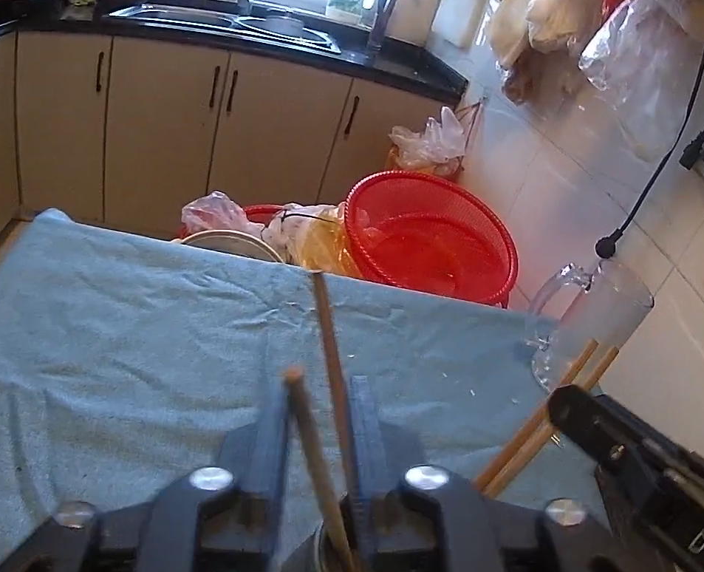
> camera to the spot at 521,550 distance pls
roughly 64mm
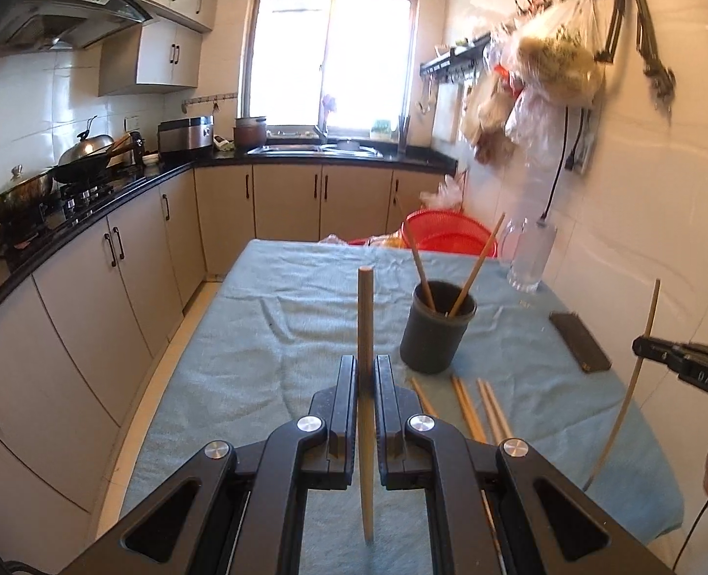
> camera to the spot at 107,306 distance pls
roughly 798mm
